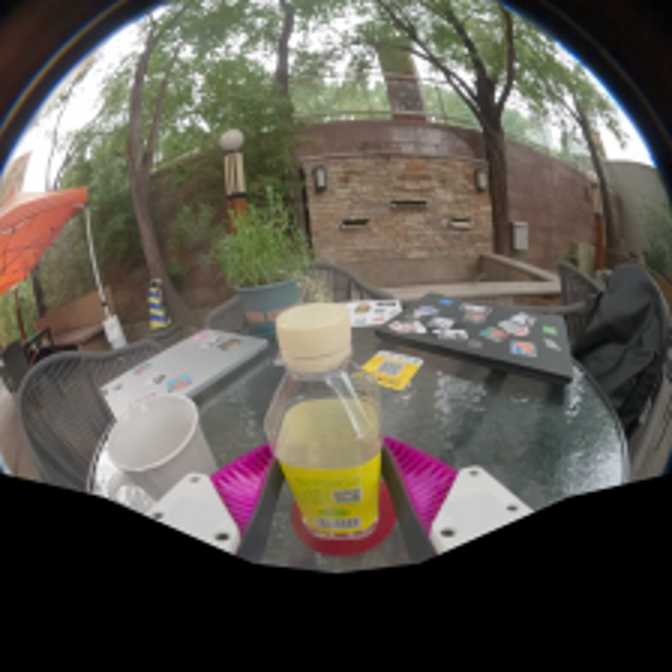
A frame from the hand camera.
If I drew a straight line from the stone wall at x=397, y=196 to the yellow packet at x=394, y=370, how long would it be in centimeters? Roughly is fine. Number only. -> 321
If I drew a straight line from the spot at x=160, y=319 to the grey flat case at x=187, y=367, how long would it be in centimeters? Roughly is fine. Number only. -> 279
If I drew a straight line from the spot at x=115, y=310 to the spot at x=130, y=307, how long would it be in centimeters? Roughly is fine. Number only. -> 41
